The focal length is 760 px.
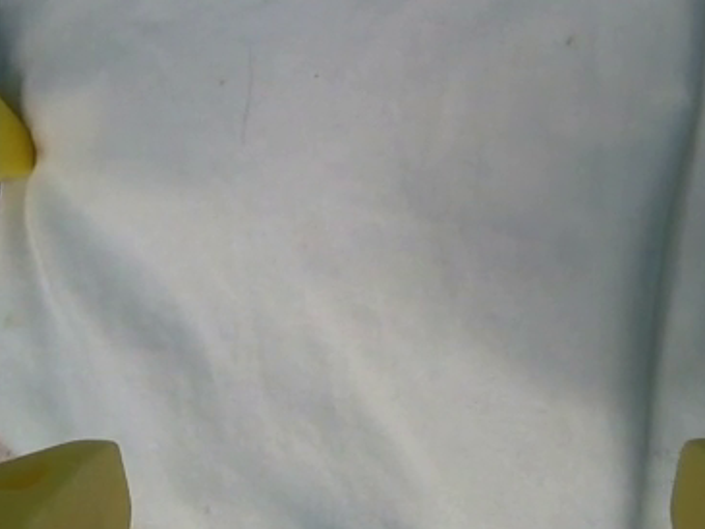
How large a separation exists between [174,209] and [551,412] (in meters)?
0.135

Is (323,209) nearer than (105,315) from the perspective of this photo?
Yes

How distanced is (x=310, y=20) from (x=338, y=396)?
0.111m

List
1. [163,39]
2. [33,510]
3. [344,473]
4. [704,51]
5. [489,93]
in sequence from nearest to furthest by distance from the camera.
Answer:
1. [33,510]
2. [704,51]
3. [489,93]
4. [344,473]
5. [163,39]

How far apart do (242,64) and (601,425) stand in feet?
0.494

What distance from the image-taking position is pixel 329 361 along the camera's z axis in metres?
0.213

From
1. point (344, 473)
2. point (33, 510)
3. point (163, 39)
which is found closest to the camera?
point (33, 510)

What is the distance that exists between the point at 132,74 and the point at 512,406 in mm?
175

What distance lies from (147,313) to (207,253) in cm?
3.4

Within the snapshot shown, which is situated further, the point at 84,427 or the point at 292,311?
the point at 84,427

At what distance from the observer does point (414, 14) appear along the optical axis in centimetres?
20.6

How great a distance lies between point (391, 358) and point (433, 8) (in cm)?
9.6

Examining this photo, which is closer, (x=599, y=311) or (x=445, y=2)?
(x=599, y=311)

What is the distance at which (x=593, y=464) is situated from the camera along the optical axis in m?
0.172

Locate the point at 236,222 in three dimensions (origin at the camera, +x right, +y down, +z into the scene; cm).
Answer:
(-3.5, -1.3, 23.3)

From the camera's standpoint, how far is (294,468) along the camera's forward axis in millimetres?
224

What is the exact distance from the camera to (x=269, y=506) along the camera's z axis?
23.1cm

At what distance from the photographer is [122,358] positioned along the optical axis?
262mm

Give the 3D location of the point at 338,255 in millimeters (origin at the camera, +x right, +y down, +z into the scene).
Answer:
(-4, -3, 213)

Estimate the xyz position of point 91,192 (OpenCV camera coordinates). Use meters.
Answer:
(-0.093, -0.026, 0.274)

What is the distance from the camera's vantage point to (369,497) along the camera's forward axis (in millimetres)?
210

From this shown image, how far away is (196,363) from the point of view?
242mm

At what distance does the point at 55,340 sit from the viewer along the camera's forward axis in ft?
0.938
